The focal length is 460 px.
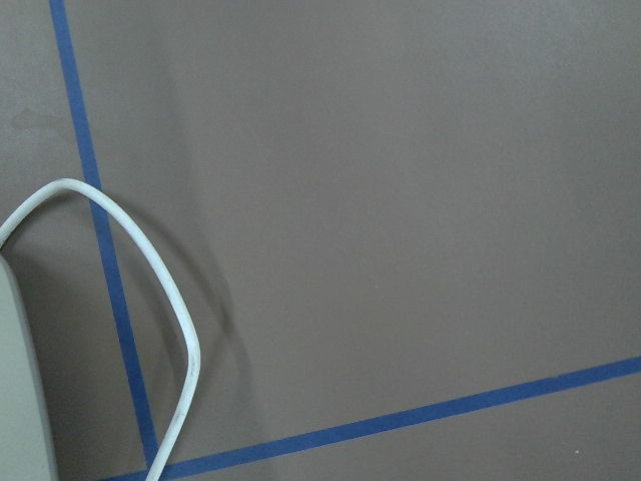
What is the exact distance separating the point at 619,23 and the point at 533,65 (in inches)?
2.58

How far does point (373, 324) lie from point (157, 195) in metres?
0.168

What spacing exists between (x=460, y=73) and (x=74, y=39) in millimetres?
266

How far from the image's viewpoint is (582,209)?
12.17 inches

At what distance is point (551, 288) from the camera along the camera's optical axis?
30.8 cm

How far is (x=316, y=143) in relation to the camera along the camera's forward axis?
12.40 inches

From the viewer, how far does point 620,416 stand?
304 mm

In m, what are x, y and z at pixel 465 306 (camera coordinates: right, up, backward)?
(0.096, -0.042, -0.309)

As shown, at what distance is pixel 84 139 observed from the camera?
1.041 feet

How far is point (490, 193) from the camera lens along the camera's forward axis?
31.1cm

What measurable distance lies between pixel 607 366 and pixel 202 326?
26.9 centimetres

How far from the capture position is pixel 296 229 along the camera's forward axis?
0.313m

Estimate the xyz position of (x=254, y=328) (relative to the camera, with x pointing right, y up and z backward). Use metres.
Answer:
(-0.044, -0.057, -0.310)

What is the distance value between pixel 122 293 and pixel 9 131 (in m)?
0.137

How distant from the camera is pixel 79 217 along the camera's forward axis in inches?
12.32

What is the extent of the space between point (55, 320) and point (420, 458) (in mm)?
259

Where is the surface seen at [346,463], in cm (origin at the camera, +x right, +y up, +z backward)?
(1.7, -14.6, -30.6)

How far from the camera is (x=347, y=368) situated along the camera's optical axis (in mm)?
309
